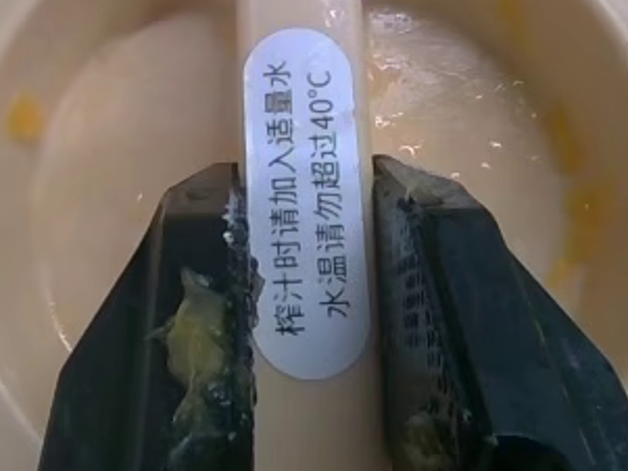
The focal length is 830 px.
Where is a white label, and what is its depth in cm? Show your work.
Pixel: (301, 132)
Edge pixels: (294, 29), (315, 379)
Apparent size = √((315 - 294)² + (379 - 29)²) = 351 px
True size ≈ 4.4 cm
Depth = focal length × true size / apparent size = 830 × 4.4 / 351 = 10.4 cm
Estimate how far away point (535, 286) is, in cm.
7.4
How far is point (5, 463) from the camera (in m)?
0.097
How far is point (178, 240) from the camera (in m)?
0.080
